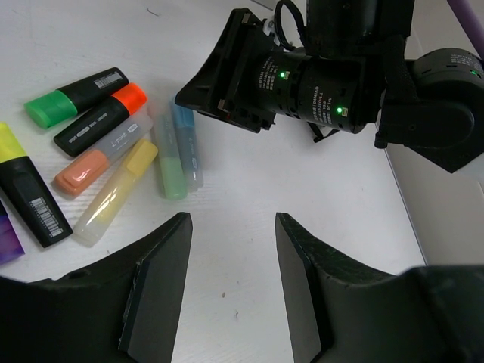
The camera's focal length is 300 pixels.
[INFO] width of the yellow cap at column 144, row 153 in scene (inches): 1
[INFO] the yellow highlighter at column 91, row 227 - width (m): 0.02
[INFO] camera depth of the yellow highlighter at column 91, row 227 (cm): 26
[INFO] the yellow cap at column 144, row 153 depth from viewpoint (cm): 30
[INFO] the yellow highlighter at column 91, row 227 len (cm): 11
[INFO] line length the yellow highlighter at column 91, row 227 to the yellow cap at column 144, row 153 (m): 0.09
